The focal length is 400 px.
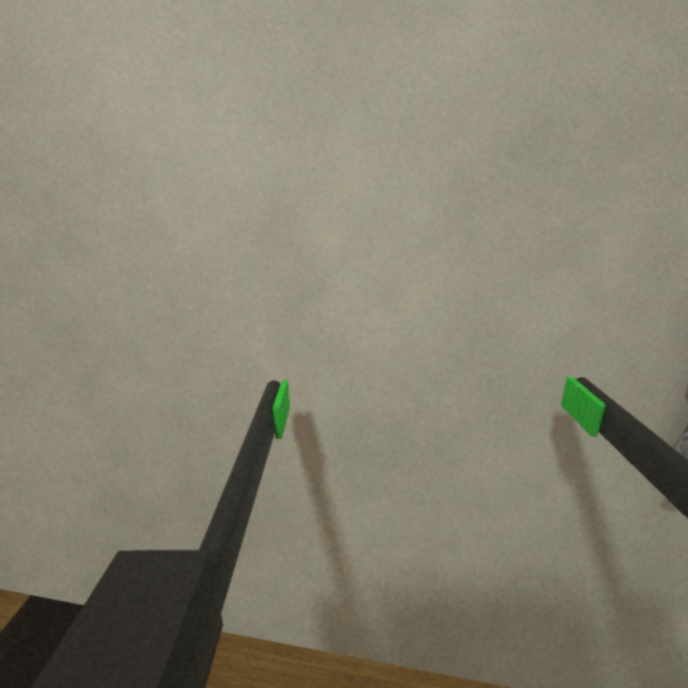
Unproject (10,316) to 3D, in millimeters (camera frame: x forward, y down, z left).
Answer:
(149, -10, 125)

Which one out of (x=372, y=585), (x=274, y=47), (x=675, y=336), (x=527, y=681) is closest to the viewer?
(x=274, y=47)

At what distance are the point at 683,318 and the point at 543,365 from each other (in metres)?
0.055

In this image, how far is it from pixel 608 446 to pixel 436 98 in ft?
0.506

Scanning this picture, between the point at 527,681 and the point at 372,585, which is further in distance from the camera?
the point at 527,681

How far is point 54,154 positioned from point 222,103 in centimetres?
5.9

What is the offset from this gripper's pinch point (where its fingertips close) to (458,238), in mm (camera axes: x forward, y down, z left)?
(6, -54, -13)

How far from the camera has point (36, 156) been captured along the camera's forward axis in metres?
0.133

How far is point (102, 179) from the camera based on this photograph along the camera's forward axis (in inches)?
5.32

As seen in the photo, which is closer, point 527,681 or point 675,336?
point 675,336

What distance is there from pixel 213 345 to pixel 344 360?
51 mm

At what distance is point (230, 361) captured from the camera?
6.12 inches

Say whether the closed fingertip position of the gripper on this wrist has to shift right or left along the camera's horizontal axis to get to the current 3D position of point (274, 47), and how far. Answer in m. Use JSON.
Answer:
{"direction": "left", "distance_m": 0.050}

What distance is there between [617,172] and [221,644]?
4.538 ft

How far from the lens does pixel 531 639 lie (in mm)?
203

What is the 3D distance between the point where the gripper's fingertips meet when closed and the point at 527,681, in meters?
0.193

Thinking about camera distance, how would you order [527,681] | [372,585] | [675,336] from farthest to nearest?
[527,681], [372,585], [675,336]

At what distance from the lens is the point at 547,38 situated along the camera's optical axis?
0.125m

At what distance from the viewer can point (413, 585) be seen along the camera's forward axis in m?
0.191

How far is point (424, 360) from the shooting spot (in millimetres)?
157

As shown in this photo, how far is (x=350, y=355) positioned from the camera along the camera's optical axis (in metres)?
0.156

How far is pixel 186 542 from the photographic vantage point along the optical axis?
0.595ft

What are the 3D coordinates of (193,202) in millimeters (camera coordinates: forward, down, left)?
(138, -49, 52)

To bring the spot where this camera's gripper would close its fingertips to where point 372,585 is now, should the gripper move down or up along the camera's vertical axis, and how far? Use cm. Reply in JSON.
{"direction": "down", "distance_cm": 9.9}

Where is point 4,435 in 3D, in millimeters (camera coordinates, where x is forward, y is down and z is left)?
(164, 38, 140)

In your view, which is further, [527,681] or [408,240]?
[527,681]

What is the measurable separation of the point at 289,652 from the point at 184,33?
4.551 feet
